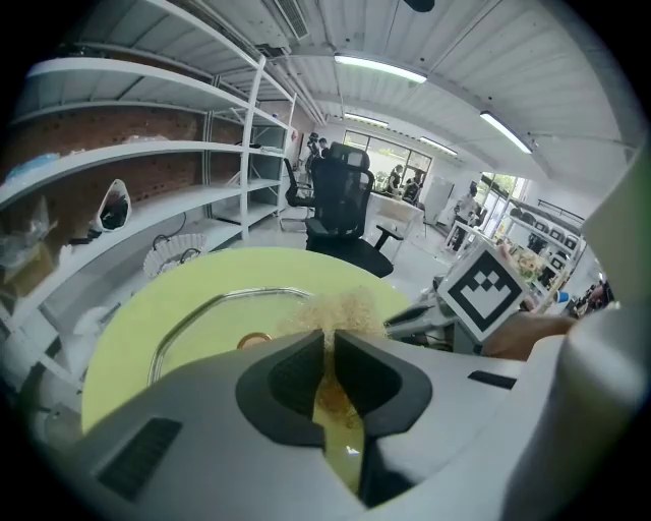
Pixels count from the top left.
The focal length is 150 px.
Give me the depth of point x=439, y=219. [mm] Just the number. 5283
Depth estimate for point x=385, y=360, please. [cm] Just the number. 6.1
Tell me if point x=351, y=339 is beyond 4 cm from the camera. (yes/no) Yes
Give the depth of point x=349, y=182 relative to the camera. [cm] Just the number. 109.1
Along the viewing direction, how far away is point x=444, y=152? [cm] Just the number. 412.3
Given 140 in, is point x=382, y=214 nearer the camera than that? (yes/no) Yes
